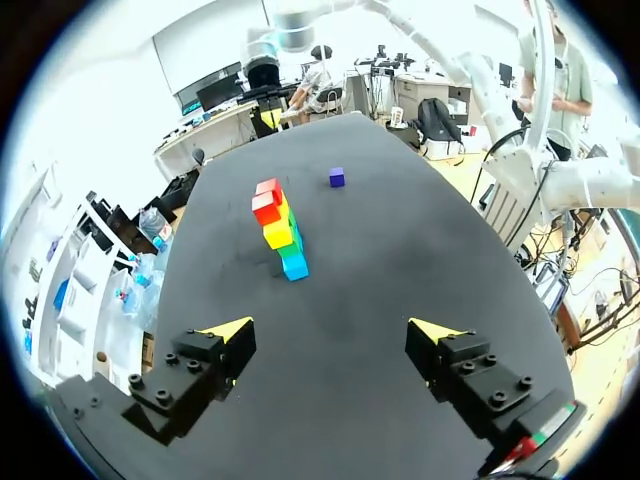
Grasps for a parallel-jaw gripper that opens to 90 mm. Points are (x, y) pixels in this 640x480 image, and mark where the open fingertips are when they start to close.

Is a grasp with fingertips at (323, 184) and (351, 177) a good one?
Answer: Yes

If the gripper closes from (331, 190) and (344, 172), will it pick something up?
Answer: Yes

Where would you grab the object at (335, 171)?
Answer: [[326, 182], [349, 179]]

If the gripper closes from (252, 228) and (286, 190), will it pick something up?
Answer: Yes

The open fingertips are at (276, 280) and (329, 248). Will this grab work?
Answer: No

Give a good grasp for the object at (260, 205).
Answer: [[254, 225], [290, 211]]

